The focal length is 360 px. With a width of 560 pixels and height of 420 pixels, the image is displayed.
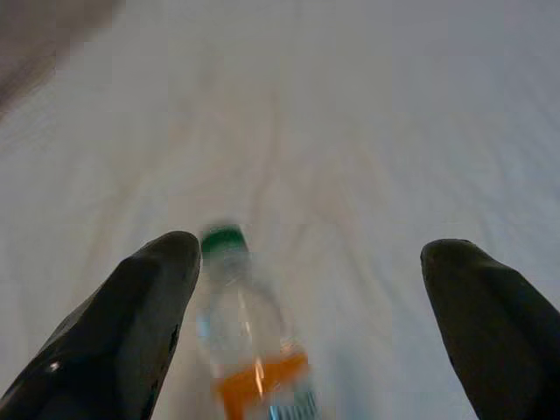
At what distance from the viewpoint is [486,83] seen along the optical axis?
1.302ft

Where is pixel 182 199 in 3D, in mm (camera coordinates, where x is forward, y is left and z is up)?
(299, 87, 10)

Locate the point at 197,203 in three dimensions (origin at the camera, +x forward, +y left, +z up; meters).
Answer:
(0.298, 0.074, 0.006)

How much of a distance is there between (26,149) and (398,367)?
14.74 inches

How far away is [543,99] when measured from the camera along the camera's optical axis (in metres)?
0.382

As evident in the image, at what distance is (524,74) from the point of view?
0.407 m

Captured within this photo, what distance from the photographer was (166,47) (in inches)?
16.87

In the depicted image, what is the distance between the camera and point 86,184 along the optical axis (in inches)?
12.10

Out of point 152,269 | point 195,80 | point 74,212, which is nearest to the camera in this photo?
point 152,269

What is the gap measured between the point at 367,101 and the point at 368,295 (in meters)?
0.216

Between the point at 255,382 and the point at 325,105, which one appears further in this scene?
the point at 325,105

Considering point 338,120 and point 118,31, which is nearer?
point 338,120

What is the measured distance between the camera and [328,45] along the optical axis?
434 millimetres

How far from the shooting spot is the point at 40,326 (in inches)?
9.35

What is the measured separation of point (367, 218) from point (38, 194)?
282mm

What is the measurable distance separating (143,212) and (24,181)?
119mm

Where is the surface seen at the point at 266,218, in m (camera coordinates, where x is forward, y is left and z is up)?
(0.292, 0.015, -0.006)

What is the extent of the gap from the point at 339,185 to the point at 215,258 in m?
0.137

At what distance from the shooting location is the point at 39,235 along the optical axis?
27.7 centimetres

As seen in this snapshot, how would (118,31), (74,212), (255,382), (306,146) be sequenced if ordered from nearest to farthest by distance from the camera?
(255,382), (74,212), (306,146), (118,31)

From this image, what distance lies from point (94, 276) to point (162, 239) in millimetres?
201

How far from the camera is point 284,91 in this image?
38.2 centimetres

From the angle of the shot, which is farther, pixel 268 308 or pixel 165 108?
pixel 165 108
